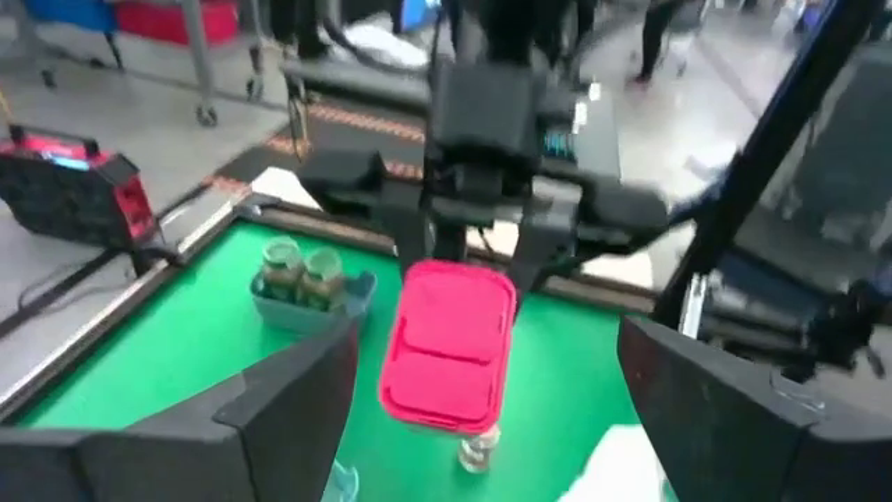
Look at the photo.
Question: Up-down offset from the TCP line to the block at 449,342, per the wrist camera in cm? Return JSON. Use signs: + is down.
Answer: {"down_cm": 3.8}

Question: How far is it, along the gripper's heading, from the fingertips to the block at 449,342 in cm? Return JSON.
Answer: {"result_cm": 6.0}

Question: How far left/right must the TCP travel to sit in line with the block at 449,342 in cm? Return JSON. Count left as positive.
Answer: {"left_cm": 1.1}

